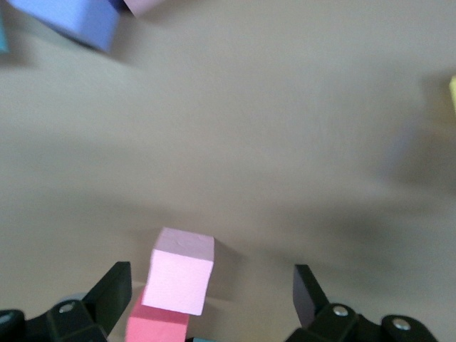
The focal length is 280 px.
Excluding the object nearer the left edge of the view, which one remains, the pink block at pixel (182, 254) or the blue block at pixel (87, 21)?
the pink block
After a left-right flip of the image, is the pink block at pixel (182, 254) to the left or right of the blue block at pixel (87, 21)?
left
